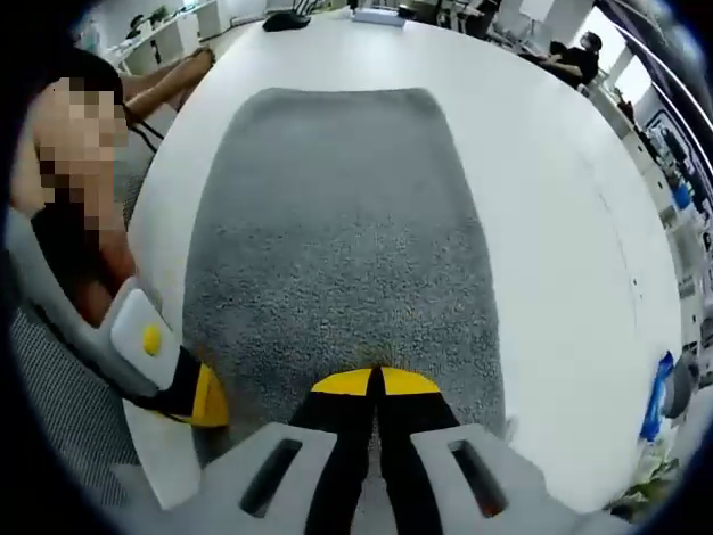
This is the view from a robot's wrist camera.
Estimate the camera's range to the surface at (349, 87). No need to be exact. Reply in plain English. The surface at (349, 87) sits 20 cm from the camera.
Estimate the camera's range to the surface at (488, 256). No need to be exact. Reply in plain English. The surface at (488, 256) sits 14 cm from the camera.
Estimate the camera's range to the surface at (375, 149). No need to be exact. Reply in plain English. The surface at (375, 149) sits 16 cm from the camera.
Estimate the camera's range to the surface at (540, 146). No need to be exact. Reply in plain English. The surface at (540, 146) sits 20 cm from the camera.
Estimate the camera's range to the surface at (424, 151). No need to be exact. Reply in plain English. The surface at (424, 151) sits 17 cm from the camera.
